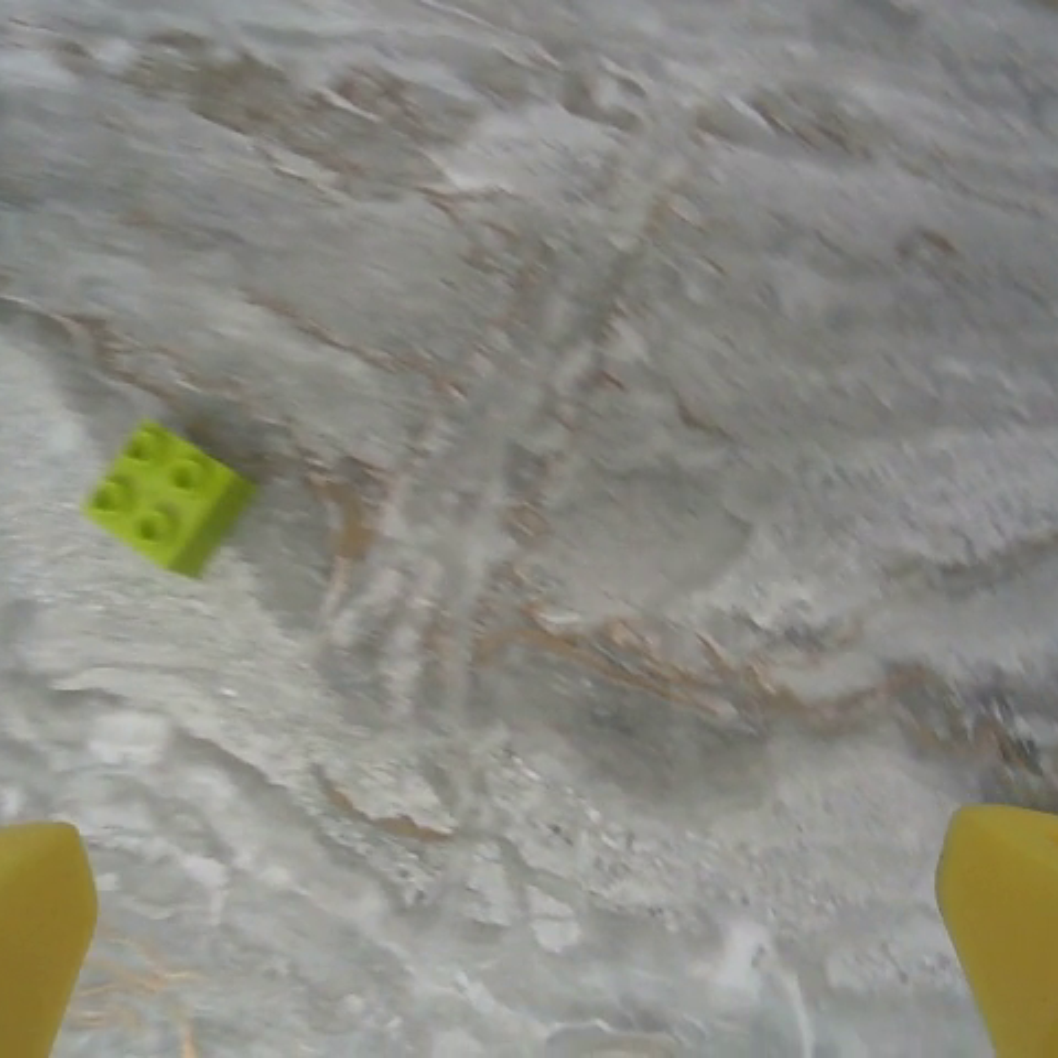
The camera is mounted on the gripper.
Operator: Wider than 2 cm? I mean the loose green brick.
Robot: Yes.
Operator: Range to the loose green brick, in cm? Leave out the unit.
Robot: 22.9
